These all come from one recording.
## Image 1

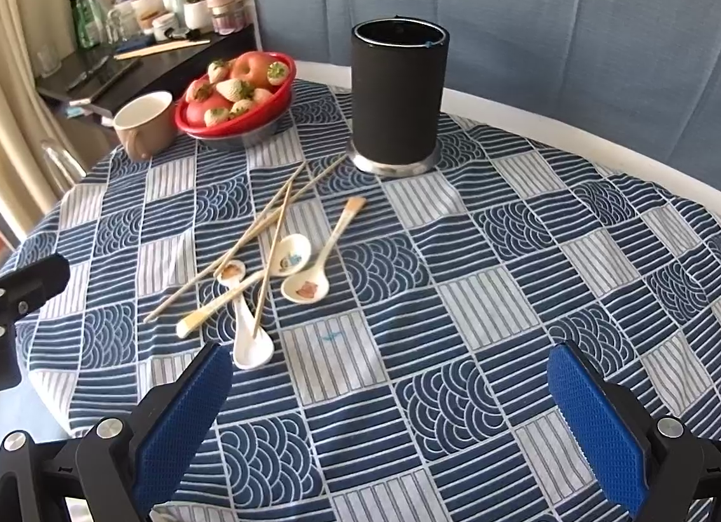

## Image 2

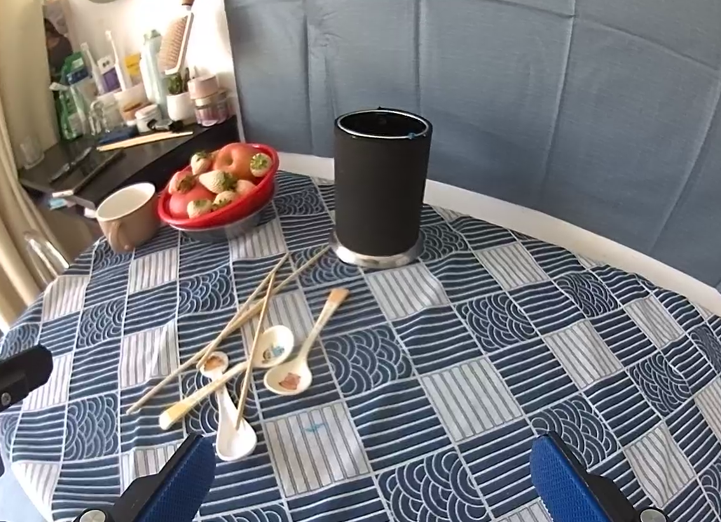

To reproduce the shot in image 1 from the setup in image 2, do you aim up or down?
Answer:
down
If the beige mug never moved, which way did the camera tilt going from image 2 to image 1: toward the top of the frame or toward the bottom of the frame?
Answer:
toward the bottom of the frame
